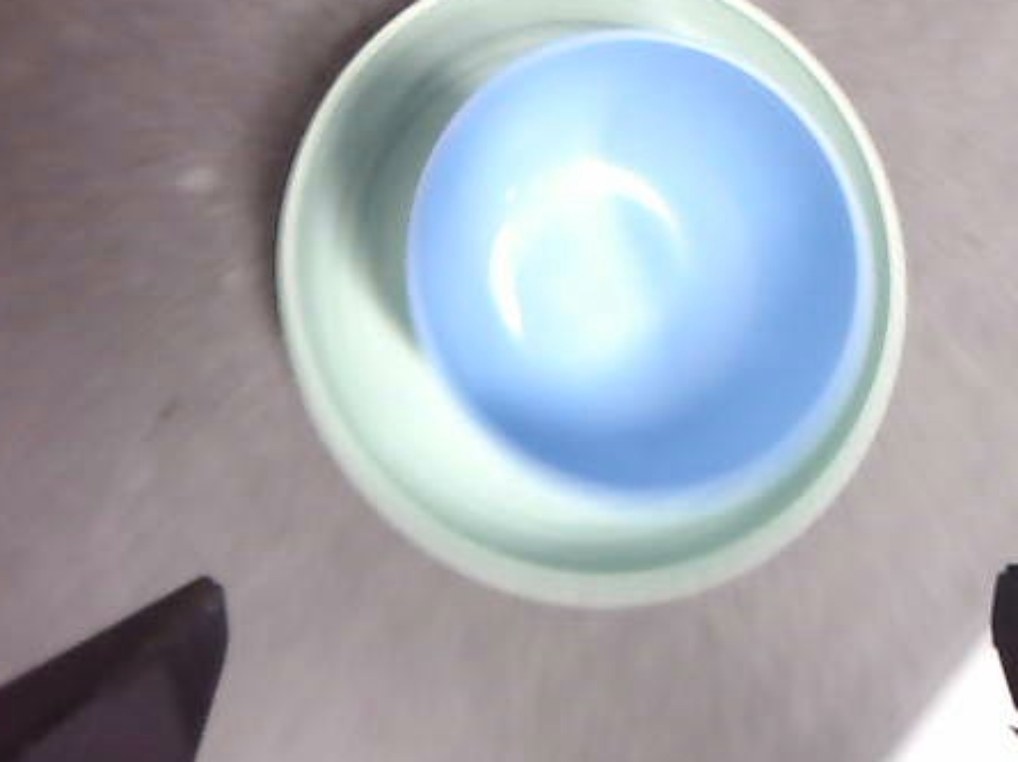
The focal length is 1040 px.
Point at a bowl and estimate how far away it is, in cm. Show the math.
Position in the image: (543, 527)
Endpoints: (362, 49), (821, 509)
Apparent size = √((821 − 362)² + (509 − 49)²) = 650 px
Physical size ≈ 20.3 cm
Distance from the camera = focal length × physical size / apparent size = 1040 × 20.3 / 650 = 32.5 cm
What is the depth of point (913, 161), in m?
0.386
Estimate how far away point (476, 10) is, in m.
0.322
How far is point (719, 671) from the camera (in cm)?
35.3
